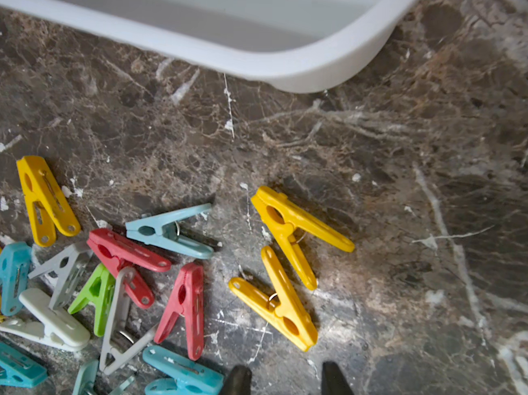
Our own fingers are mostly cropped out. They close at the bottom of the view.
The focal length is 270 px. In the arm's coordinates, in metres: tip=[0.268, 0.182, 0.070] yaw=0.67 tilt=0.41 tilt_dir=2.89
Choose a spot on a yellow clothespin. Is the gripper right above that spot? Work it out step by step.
Yellow clothespin: at (50, 213)
Where the gripper would land: (313, 304)
Offset right in the image: about -0.172 m
Offset up in the image: about 0.044 m
Image right, in the arm's axes = (cos(yaw), sin(yaw)) = (cos(0.67), sin(0.67)) = (0.784, 0.621)
Image up, in the arm's axes = (-sin(yaw), cos(yaw)) = (-0.621, 0.784)
Move = offset right * image right + offset up * image up = -0.172 * (0.784, 0.621) + 0.044 * (-0.621, 0.784) = (-0.162, -0.072) m
Goal = tip + move = (0.268, 0.182) + (-0.162, -0.072) = (0.106, 0.110) m
Length of the move = sqrt((-0.162)^2 + (-0.072)^2) = 0.177 m
Lined up (within 0.02 m)? 0.177 >= 0.02, so no
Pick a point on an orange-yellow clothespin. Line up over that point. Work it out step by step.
Orange-yellow clothespin: at (283, 217)
Where the gripper would land: (313, 304)
Offset right in the image: about -0.015 m
Offset up in the image: about 0.047 m
Image right, in the arm's axes = (cos(yaw), sin(yaw)) = (cos(0.67), sin(0.67)) = (0.784, 0.621)
Image up, in the arm's axes = (-sin(yaw), cos(yaw)) = (-0.621, 0.784)
Move = offset right * image right + offset up * image up = -0.015 * (0.784, 0.621) + 0.047 * (-0.621, 0.784) = (-0.041, 0.028) m
Goal = tip + move = (0.268, 0.182) + (-0.041, 0.028) = (0.227, 0.210) m
Length of the move = sqrt((-0.041)^2 + 0.028^2) = 0.050 m
Lined up to begin with (within 0.02 m)? 0.050 >= 0.02, so no
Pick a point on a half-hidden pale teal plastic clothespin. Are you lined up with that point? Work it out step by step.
Half-hidden pale teal plastic clothespin: at (7, 274)
Where the gripper would land: (313, 304)
Offset right in the image: about -0.224 m
Offset up in the image: about 0.000 m
Image right, in the arm's axes = (cos(yaw), sin(yaw)) = (cos(0.67), sin(0.67)) = (0.784, 0.621)
Image up, in the arm's axes = (-sin(yaw), cos(yaw)) = (-0.621, 0.784)
Move = offset right * image right + offset up * image up = -0.224 * (0.784, 0.621) + 0.000 * (-0.621, 0.784) = (-0.176, -0.139) m
Goal = tip + move = (0.268, 0.182) + (-0.176, -0.139) = (0.092, 0.043) m
Length of the move = sqrt((-0.176)^2 + (-0.139)^2) = 0.224 m
Lined up (within 0.02 m)? 0.224 >= 0.02, so no
